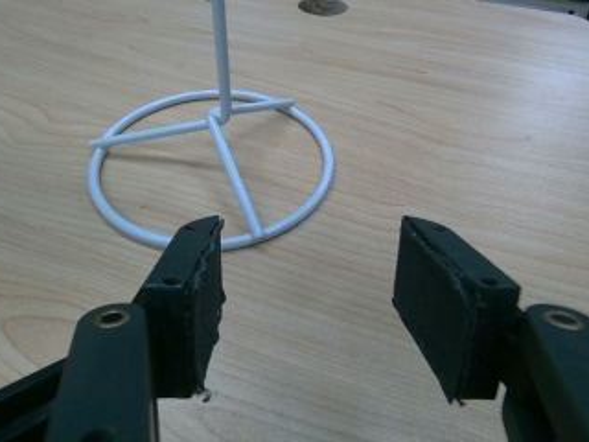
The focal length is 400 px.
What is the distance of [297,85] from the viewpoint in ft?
0.937

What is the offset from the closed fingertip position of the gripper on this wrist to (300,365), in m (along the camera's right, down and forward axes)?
(-0.001, 0.047, 0.034)

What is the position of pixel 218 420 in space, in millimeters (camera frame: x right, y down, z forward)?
(-26, 67, 132)

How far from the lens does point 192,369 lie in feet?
0.235

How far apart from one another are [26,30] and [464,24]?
1.279 ft

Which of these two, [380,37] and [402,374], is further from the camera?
[380,37]

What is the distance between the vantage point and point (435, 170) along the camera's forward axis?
0.227 metres

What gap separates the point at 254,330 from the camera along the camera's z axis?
155 millimetres

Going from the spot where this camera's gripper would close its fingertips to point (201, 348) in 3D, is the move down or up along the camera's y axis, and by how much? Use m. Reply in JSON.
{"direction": "down", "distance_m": 0.018}

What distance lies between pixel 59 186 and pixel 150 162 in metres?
0.048

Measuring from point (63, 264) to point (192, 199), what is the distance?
0.066m

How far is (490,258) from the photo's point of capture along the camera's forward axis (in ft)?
0.610

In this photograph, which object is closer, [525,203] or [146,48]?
[525,203]

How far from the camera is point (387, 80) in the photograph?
296 mm

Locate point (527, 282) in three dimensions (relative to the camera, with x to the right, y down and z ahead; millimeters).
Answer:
(101, 27, 178)

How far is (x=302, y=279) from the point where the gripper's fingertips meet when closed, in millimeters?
63

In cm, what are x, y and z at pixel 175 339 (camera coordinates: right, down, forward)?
(-2.1, 2.1, 7.0)

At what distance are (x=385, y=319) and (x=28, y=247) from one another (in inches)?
6.33

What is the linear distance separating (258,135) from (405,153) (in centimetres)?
8.8

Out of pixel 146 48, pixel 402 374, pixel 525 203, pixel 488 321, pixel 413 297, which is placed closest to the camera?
pixel 488 321

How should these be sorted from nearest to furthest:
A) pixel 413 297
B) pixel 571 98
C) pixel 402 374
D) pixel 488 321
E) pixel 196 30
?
pixel 488 321
pixel 413 297
pixel 402 374
pixel 571 98
pixel 196 30

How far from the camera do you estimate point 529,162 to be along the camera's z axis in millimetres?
236

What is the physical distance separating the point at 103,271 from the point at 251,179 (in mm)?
87

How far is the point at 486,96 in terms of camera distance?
28.5 cm

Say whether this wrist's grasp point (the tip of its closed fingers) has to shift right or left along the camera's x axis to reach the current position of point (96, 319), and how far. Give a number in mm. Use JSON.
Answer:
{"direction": "left", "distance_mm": 36}

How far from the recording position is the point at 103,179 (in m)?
0.209

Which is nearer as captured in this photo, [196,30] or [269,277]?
[269,277]
